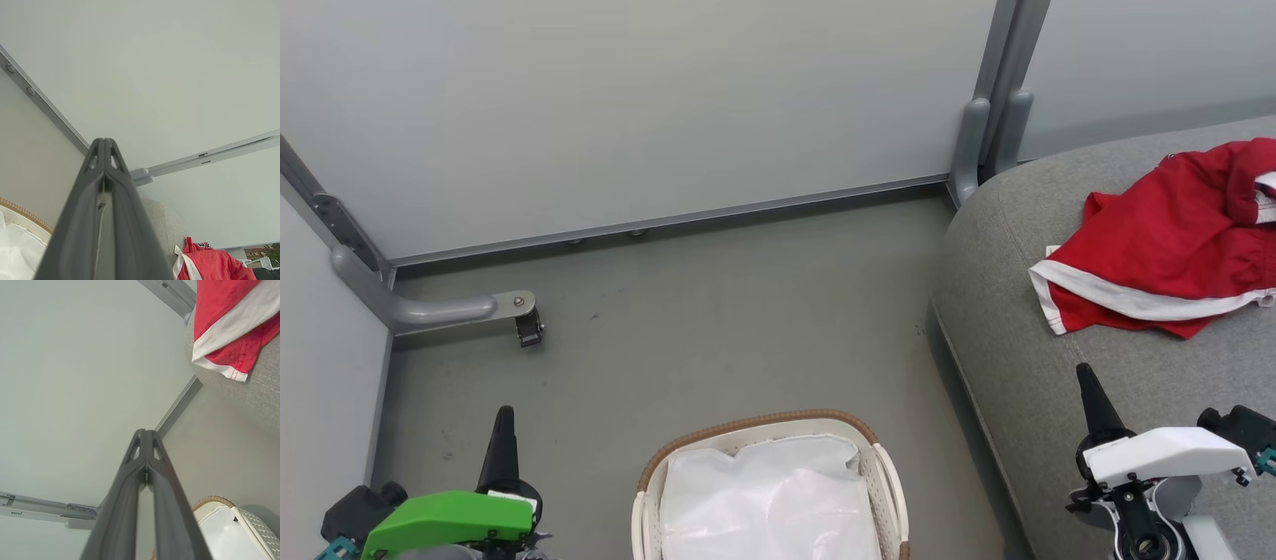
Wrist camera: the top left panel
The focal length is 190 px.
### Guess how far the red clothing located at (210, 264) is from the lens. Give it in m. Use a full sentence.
The depth of the red clothing located at (210, 264) is 0.533 meters.

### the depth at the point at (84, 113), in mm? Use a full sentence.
From the lens, the point at (84, 113) is about 682 millimeters away.

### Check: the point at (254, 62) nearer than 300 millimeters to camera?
No.

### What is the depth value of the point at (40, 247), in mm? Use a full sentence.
The range from the camera to the point at (40, 247) is 415 millimeters.

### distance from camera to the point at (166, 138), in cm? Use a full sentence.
Seen from the camera, the point at (166, 138) lies at a depth of 77.9 centimeters.

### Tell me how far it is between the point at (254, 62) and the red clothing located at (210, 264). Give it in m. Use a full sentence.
distance from the point at (254, 62) to the red clothing located at (210, 264) is roughly 0.556 meters

